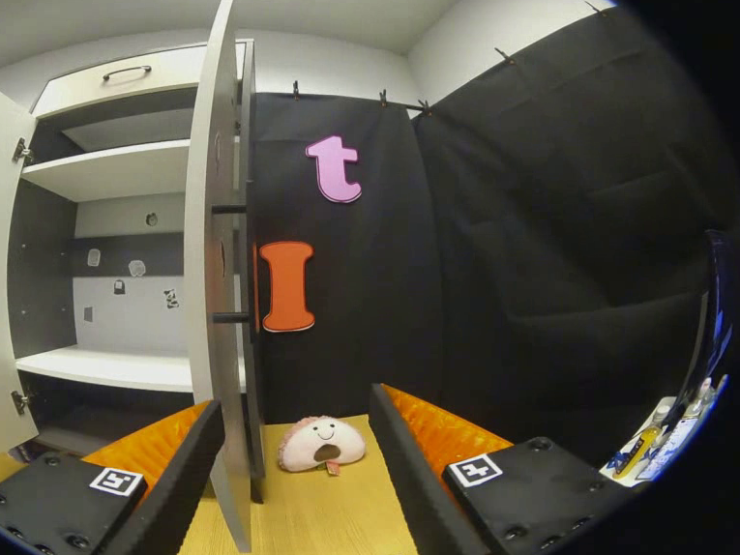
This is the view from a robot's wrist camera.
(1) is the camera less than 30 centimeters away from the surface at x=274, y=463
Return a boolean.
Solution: False
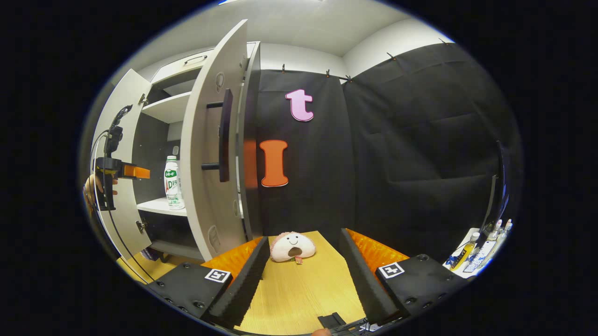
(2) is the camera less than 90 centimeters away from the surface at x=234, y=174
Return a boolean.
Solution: True
